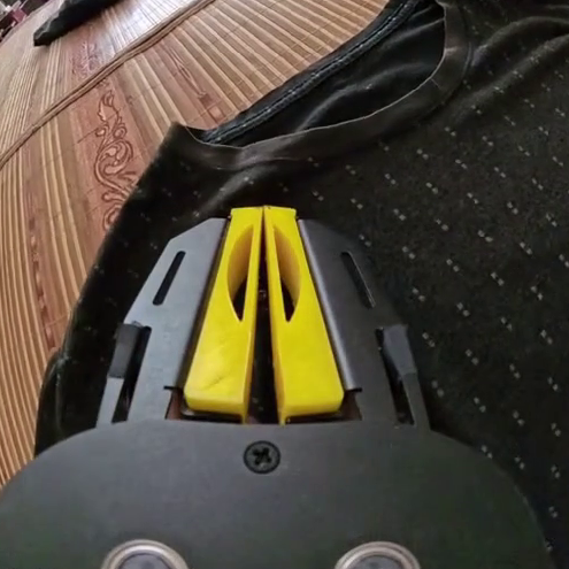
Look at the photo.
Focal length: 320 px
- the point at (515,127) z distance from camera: 17.7 cm
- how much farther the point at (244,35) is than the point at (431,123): 8.1 cm
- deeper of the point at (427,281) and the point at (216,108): The point at (216,108)
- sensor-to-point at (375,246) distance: 19.3 cm
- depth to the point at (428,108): 19.6 cm
